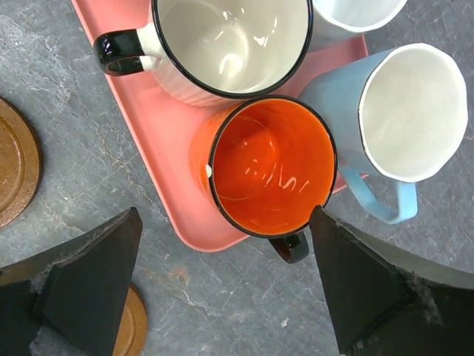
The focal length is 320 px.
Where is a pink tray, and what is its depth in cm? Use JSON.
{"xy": [164, 122], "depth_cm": 25.7}
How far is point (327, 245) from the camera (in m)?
0.125
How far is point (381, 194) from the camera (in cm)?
33.7
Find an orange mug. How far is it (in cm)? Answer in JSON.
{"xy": [261, 155], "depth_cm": 28.3}
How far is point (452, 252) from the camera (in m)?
0.384
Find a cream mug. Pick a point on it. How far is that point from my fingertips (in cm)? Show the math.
Where the fingertips would meet: pixel (225, 215), depth ~ 15.0 cm
Cream mug: pixel (222, 48), depth ~ 26.2 cm
Ahead = object depth - fingertip depth = 26.2 - 15.0 = 11.2 cm
Right of the fingertips ~ -0.3 cm
Down from the fingertips ~ -12.4 cm
Distance = sqrt(ahead**2 + right**2 + down**2) = sqrt(11.2**2 + (-0.3)**2 + (-12.4)**2) = 16.7 cm
